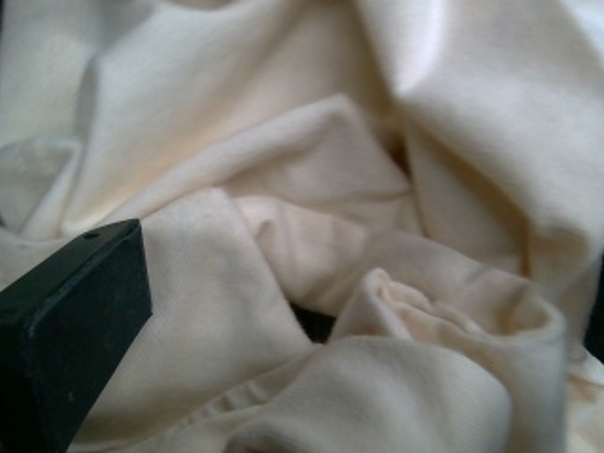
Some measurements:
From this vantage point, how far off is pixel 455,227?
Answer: about 101 mm
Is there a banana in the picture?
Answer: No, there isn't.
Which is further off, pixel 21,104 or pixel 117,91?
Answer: pixel 21,104
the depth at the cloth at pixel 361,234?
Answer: about 121 mm
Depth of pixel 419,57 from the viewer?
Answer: about 96 mm
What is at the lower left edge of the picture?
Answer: It is a black, angular gripper finger.
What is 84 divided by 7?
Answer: 84 divided by 7 is 12.
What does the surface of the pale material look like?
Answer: It is a soft, matte weave with many folds and creases.
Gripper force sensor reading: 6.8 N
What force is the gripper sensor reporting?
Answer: 6.8 N
